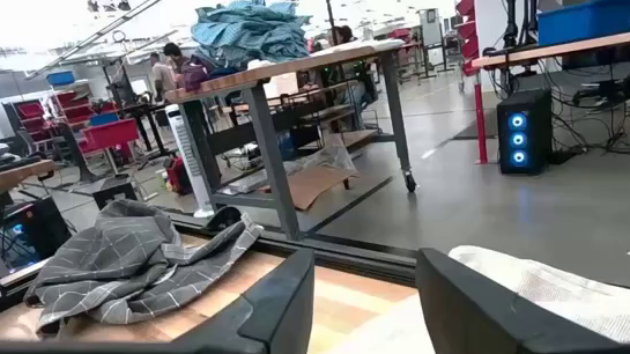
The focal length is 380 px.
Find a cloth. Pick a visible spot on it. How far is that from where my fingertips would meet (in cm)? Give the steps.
Where the fingertips would meet: at (367, 273), depth ≈ 10.9 cm
Cloth: at (243, 32), depth ≈ 172.4 cm
Forward = object depth - fingertip depth = 172.4 - 10.9 = 161.5 cm
Right of the fingertips ≈ -41.3 cm
Down from the fingertips ≈ -82.9 cm
Straight-line distance = sqrt(forward^2 + right^2 + down^2) = sqrt(161.5^2 + (-41.3)^2 + (-82.9)^2) = 186.2 cm
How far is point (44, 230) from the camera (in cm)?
266.3
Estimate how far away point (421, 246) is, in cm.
194.9
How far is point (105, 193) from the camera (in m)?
2.515
